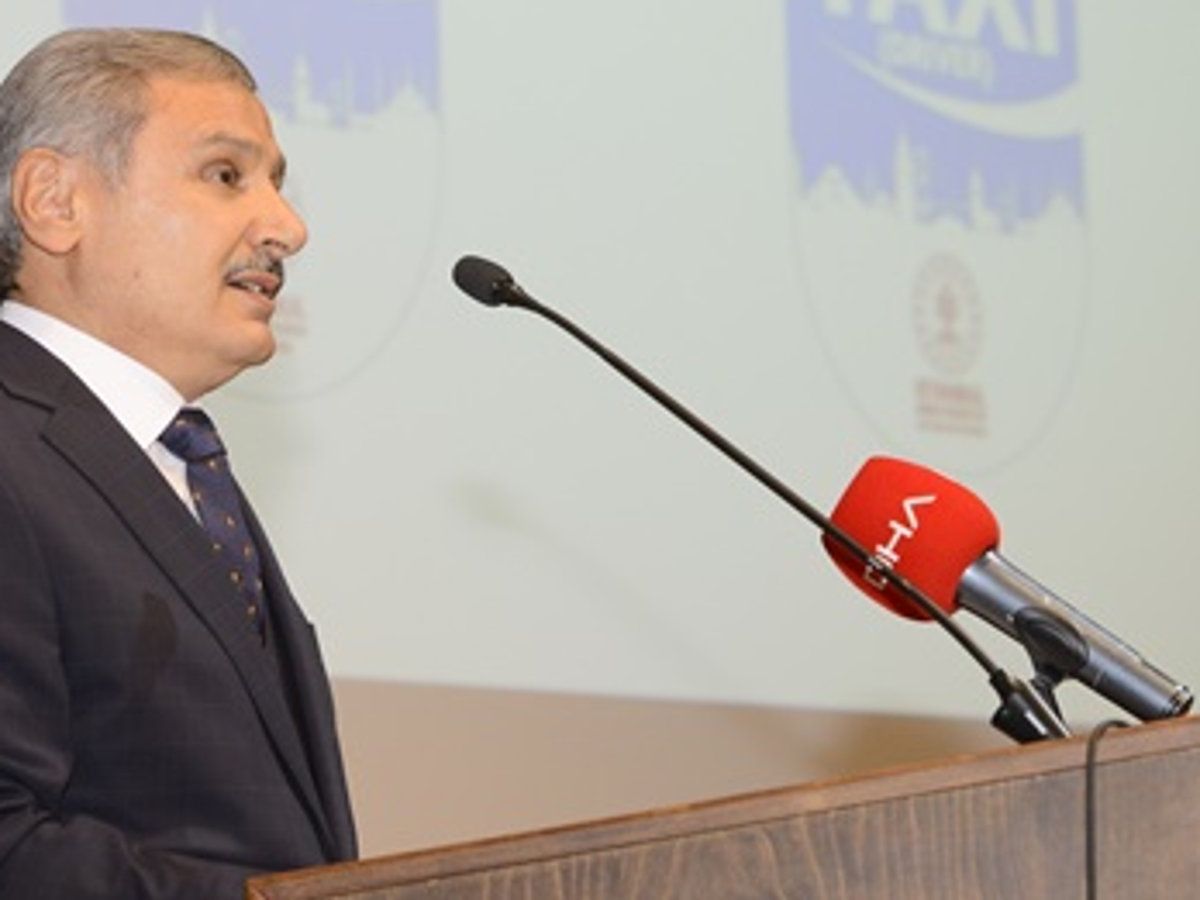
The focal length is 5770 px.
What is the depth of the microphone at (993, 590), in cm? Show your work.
Edge pixels: (842, 496), (1188, 712)
Actual size across the line of sight: about 26.6 cm
Size in pixels = sqrt((1188 - 842)^2 + (712 - 496)^2) = 408 px
Depth = focal length * actual size / size in pixels = 5770 * 26.6 / 408 = 376.2 cm
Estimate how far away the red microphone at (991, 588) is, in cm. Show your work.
Edge pixels: (829, 515), (1192, 698)
Actual size across the line of sight: about 26.4 cm
Size in pixels = sqrt((1192 - 829)^2 + (698 - 515)^2) = 407 px
Depth = focal length * actual size / size in pixels = 5770 * 26.4 / 407 = 374.3 cm
